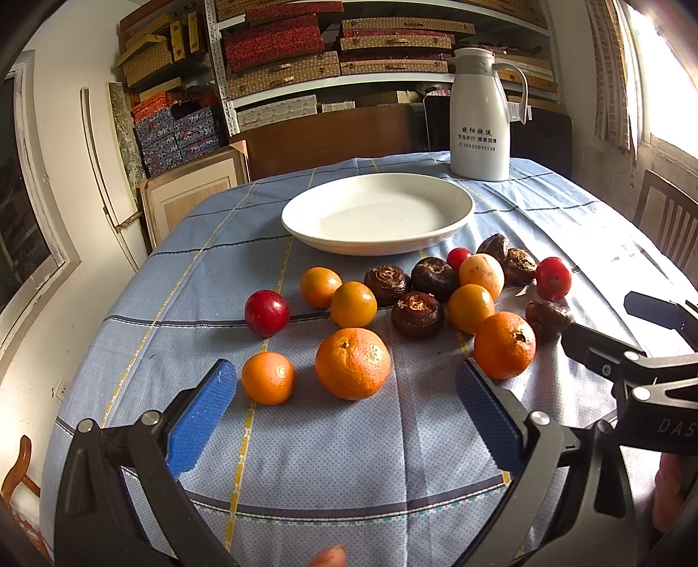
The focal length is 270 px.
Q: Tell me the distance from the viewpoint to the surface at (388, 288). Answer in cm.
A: Roughly 22.3 centimetres.
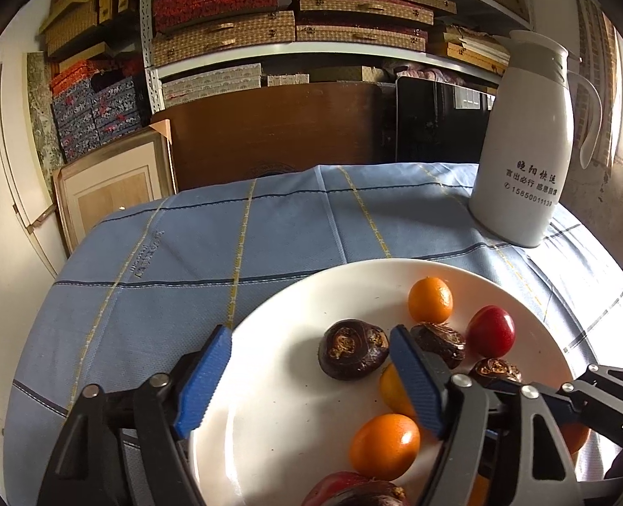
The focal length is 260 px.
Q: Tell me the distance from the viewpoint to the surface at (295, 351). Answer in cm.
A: Roughly 16.7 centimetres.
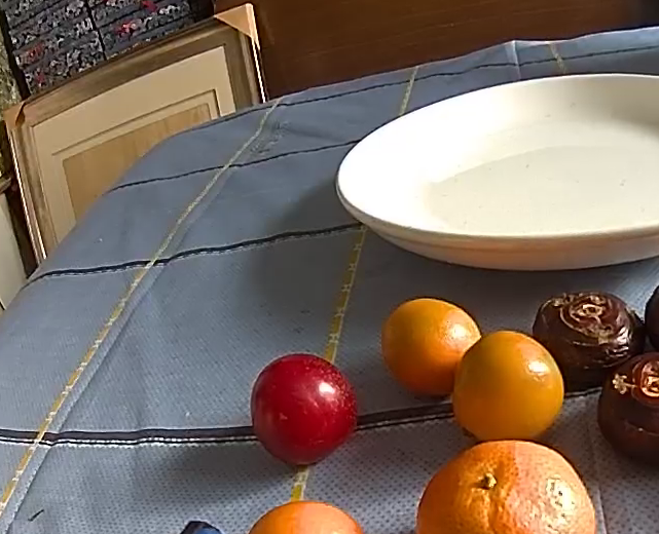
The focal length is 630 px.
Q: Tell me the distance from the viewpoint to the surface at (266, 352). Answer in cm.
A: Roughly 29.4 centimetres.
